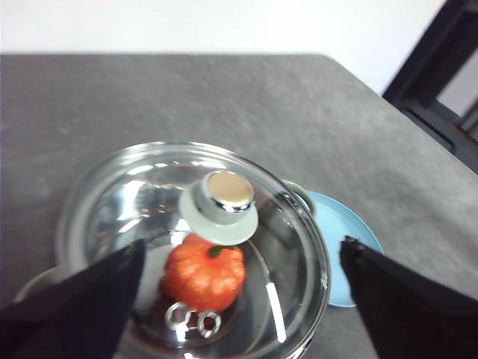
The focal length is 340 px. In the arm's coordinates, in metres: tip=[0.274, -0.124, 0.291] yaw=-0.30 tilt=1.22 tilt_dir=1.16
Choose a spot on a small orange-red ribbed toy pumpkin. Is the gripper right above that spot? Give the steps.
Small orange-red ribbed toy pumpkin: pixel (204, 274)
Spot straight below the gripper: below the image
Gap right in the image: about 0.014 m
Gap up in the image: about 0.102 m
Image right, in the arm's axes = (cos(yaw), sin(yaw)) = (cos(-0.30), sin(-0.30)) = (0.955, -0.296)
Image up, in the arm's axes = (-sin(yaw), cos(yaw)) = (0.296, 0.955)
Move = gap right * image right + gap up * image up = 0.014 * (0.955, -0.296) + 0.102 * (0.296, 0.955) = (0.044, 0.093) m
Goal = tip + move = (0.274, -0.124) + (0.044, 0.093) = (0.318, -0.031) m
Length of the move = sqrt(0.044^2 + 0.093^2) = 0.103 m
Lined up (within 0.02 m)? 0.103 >= 0.02, so no
